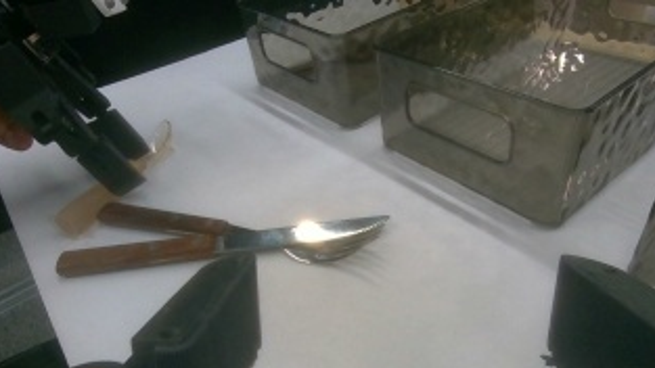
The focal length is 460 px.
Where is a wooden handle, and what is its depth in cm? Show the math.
Position in the image: (97, 260)
Edge pixels: (56, 266), (216, 244)
Size in pixels = √((216 - 56)² + (266 - 244)²) = 162 px
Real size ≈ 9.8 cm
Distance = focal length × real size / size in pixels = 460 × 9.8 / 162 = 27.8 cm
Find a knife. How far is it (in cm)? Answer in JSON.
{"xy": [212, 239], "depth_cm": 27.7}
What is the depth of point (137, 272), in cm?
27.6
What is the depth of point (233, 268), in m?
0.089
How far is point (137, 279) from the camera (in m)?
0.272
